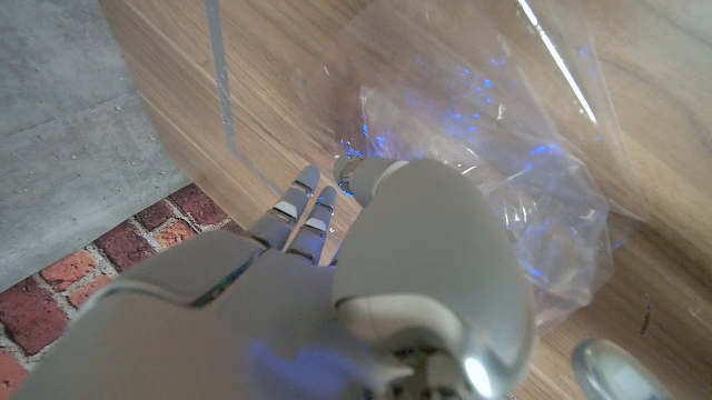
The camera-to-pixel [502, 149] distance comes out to 5.2in.
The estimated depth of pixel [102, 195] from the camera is 19.3in.
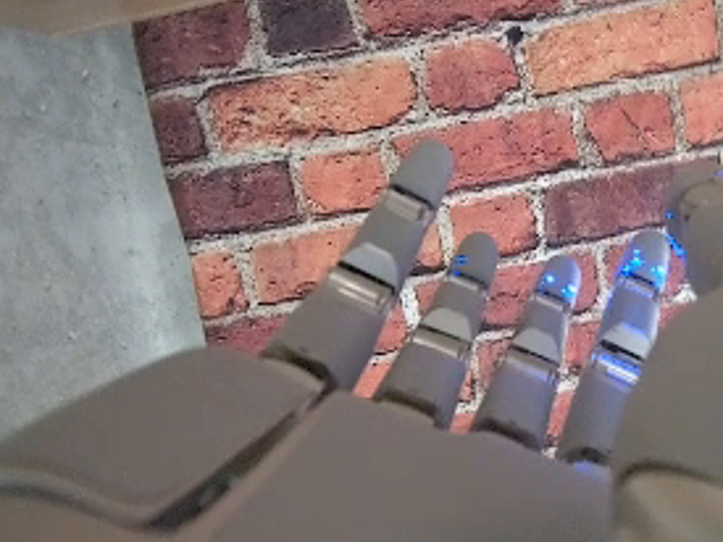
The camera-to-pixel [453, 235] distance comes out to 23.2in.
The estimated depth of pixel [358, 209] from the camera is 24.1in.
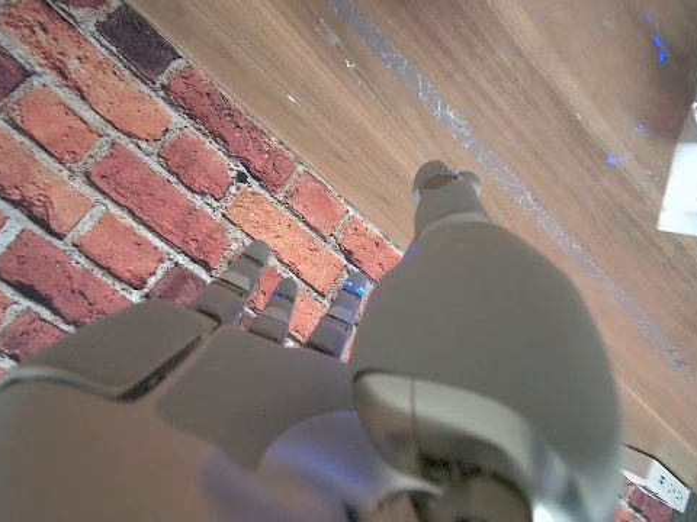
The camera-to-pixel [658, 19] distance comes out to 5.8in.
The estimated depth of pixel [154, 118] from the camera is 16.4in.
